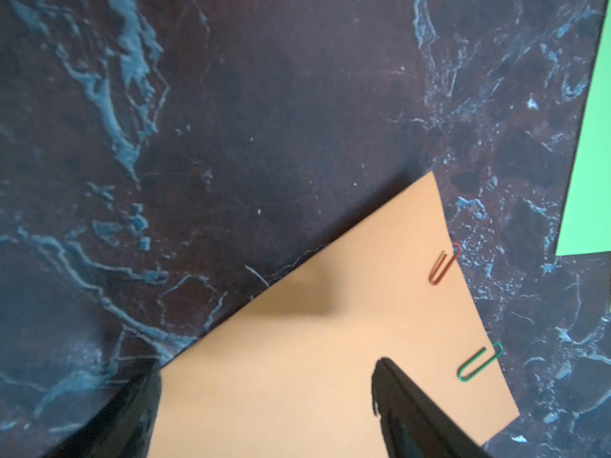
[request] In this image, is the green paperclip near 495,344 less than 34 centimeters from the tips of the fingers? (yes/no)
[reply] Yes
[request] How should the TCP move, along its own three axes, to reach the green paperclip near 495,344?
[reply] Right: 13 centimeters, then down: 4 centimeters, then forward: 4 centimeters
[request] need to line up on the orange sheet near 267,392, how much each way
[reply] Left: 0 centimeters, then down: 2 centimeters
